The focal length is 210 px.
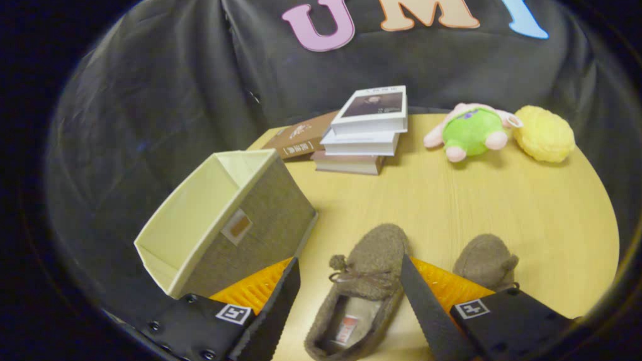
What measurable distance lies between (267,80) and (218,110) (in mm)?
291

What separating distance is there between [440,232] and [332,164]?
0.291 meters

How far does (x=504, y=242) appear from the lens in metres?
0.205

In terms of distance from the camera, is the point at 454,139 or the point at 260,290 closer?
the point at 260,290

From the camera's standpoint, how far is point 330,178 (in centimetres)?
47.2

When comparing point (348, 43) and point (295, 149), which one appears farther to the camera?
point (348, 43)

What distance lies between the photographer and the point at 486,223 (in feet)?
0.803

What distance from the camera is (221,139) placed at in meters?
0.867

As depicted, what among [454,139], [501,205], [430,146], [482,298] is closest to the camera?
[482,298]

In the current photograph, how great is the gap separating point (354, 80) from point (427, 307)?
2.869 ft

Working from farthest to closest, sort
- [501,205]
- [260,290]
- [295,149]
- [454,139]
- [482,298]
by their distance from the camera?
[295,149] → [454,139] → [501,205] → [260,290] → [482,298]

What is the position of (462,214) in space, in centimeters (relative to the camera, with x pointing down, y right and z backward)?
(6.5, 23.0, -27.9)

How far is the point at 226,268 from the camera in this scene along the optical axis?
21.3 cm

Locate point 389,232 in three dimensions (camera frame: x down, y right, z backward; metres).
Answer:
(0.079, 0.088, -0.252)

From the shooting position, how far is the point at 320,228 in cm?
36.9

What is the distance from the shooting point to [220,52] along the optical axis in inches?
28.90

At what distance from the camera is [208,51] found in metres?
0.690

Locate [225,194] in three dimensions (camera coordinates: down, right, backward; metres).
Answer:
(0.034, -0.210, -0.419)

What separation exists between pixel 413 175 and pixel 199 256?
1.300 ft

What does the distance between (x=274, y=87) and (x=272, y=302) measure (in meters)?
1.052

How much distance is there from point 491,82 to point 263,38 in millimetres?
997

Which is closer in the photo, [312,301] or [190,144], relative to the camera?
[312,301]

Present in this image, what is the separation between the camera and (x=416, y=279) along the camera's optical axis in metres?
0.100
